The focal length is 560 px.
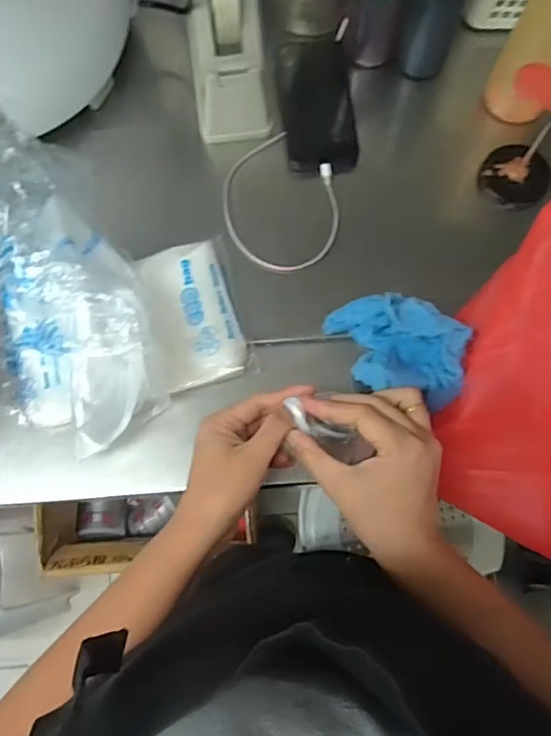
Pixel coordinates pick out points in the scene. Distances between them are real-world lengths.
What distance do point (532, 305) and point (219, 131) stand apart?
0.38m

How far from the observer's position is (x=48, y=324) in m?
0.49

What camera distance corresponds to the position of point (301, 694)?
225mm

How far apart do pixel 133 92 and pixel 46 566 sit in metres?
0.73

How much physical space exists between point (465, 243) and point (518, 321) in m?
0.41

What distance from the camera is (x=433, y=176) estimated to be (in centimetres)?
78.2

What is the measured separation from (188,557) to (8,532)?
3.692ft

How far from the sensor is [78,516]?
1039 mm

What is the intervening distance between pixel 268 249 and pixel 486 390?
29.9cm

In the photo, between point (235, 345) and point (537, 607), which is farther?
point (537, 607)

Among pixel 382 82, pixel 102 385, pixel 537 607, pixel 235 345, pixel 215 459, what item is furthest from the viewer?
pixel 537 607

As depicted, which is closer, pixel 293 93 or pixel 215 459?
pixel 215 459

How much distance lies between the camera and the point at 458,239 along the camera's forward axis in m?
0.80

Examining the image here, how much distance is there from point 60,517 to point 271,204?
67.3cm

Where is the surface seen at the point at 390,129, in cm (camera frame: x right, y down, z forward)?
(14.7, -30.5, 75.6)

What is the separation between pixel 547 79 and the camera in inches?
15.39

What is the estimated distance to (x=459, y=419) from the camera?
0.45 meters

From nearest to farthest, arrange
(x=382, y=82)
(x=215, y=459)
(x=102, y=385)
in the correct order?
1. (x=215, y=459)
2. (x=102, y=385)
3. (x=382, y=82)

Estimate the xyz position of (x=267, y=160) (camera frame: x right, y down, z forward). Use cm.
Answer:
(-1.0, -22.7, 63.8)

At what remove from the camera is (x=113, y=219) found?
74.5 centimetres

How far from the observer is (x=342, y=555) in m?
0.43

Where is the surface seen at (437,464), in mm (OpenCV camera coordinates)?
(109, 66, 376)

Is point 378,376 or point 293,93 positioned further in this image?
point 293,93
